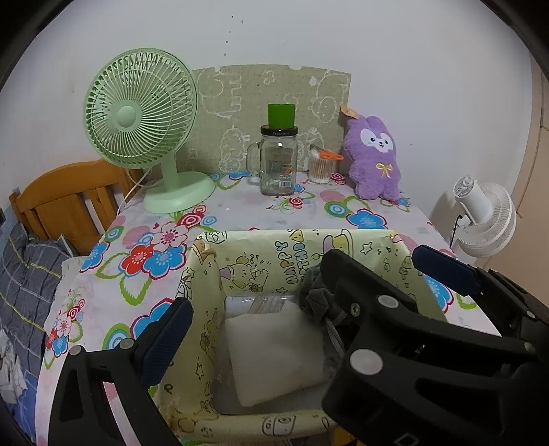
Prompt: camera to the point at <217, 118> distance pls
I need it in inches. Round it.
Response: 17 inches

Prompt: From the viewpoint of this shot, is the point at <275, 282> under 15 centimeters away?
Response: no

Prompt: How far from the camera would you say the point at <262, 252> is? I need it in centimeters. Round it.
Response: 19 centimeters

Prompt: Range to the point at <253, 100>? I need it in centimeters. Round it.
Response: 43 centimeters

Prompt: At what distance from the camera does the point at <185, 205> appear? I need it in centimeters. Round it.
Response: 40 centimeters

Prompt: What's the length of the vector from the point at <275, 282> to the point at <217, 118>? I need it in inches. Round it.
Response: 17 inches

